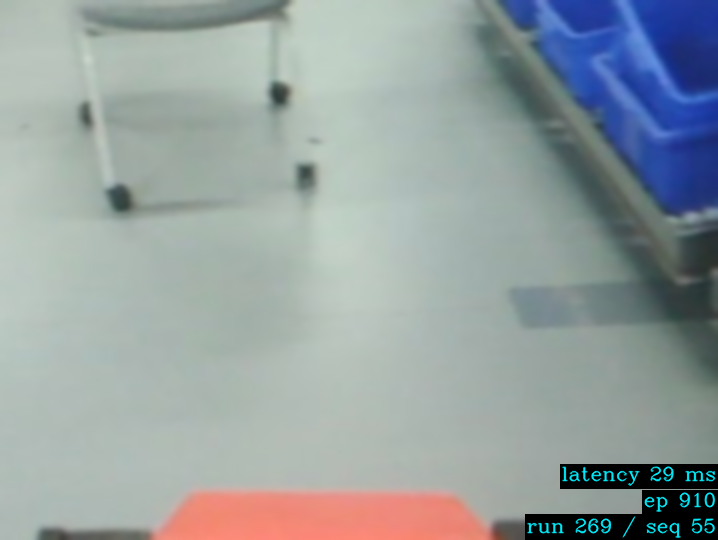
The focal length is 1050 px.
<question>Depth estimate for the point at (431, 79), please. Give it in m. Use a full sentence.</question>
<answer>From the viewpoint of this photo, the point at (431, 79) is 2.77 metres away.</answer>
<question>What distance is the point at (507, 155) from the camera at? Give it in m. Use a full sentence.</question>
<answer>The distance between the lens and the point at (507, 155) is 2.41 metres.</answer>
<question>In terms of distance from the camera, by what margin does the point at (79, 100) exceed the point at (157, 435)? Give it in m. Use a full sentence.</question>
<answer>Behind the point at (157, 435), at a greater camera distance, sits the point at (79, 100), by 1.07 metres.</answer>
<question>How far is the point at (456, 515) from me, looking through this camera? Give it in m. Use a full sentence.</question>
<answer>The distance from the camera to the point at (456, 515) is 0.11 metres.</answer>
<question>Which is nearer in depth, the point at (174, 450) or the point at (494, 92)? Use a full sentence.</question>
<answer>Of the point at (174, 450) and the point at (494, 92), the lower depth value goes to the point at (174, 450).</answer>
